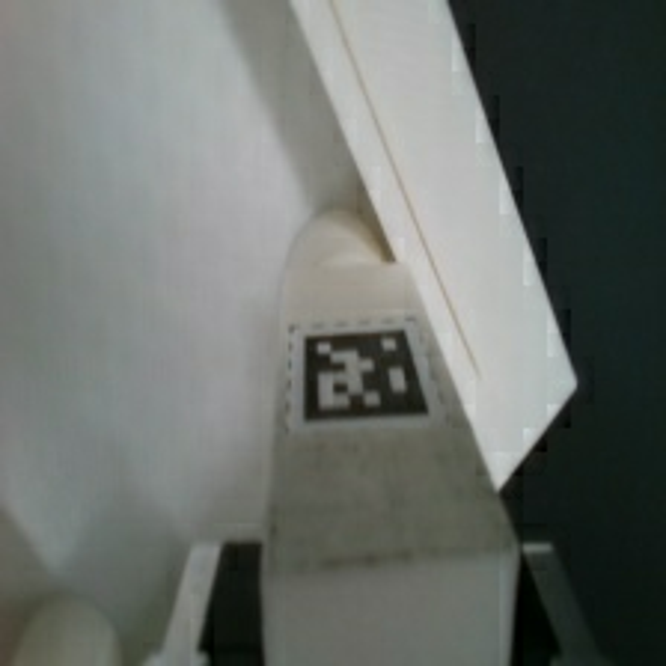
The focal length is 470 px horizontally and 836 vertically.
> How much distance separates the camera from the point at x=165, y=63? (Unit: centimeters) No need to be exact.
13 centimeters
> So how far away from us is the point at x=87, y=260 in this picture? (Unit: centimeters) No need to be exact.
14 centimeters
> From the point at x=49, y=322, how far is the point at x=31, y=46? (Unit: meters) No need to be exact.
0.04 meters
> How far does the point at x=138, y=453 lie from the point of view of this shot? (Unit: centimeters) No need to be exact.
15 centimeters
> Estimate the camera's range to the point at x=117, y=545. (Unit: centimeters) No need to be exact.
15 centimeters
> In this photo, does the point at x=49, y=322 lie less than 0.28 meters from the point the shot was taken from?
yes
